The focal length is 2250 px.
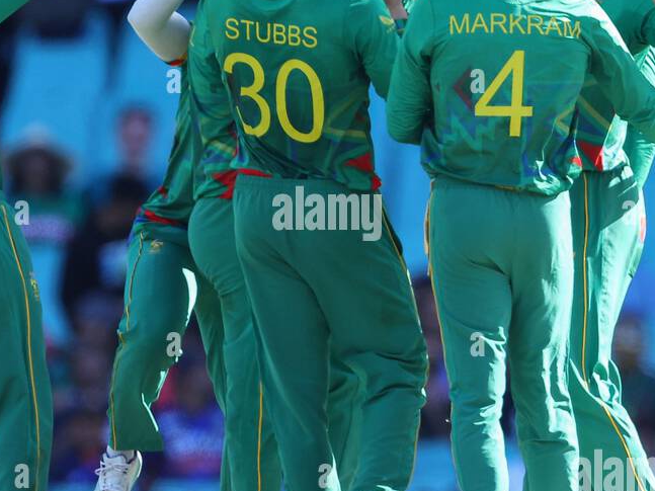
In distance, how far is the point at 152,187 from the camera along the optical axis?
12112mm

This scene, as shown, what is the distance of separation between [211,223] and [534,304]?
1.11 metres

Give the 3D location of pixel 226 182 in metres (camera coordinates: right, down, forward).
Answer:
(-0.30, -0.19, 6.71)

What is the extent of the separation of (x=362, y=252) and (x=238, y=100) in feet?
1.83

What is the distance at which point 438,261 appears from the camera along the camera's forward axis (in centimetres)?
614

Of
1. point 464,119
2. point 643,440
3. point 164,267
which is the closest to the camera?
point 464,119

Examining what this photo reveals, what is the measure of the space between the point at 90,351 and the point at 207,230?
4872 millimetres

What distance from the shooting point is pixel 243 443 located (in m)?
6.61

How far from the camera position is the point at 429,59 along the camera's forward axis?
612 cm

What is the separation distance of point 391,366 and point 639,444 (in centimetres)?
76

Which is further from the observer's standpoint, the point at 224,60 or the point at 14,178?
the point at 14,178

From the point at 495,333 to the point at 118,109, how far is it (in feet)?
22.1

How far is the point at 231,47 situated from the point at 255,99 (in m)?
0.16

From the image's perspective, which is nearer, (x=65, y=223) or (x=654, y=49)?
(x=654, y=49)

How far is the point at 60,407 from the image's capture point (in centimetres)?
1122

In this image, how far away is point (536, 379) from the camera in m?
6.13

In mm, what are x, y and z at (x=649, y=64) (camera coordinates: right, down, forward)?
(958, -539, 6711)

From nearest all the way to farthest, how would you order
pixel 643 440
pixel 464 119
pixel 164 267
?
1. pixel 464 119
2. pixel 164 267
3. pixel 643 440

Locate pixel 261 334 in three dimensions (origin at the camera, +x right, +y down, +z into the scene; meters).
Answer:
(-0.19, 0.25, 6.40)

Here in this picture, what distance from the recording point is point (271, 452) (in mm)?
6625

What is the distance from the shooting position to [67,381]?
1138 cm

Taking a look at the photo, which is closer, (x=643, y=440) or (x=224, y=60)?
(x=224, y=60)

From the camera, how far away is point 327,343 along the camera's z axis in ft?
21.1
